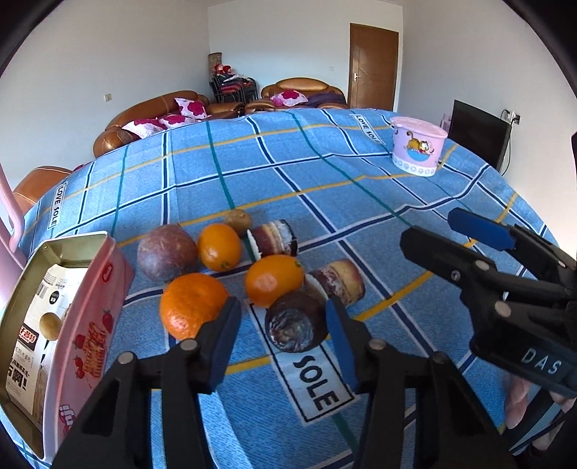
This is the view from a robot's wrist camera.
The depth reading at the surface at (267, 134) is thirty-three centimetres.
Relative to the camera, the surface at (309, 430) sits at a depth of nine centimetres.
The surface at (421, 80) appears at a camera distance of two hundred twenty centimetres.
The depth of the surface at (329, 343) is thirteen centimetres.
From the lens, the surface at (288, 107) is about two hundred sixty-two centimetres away.
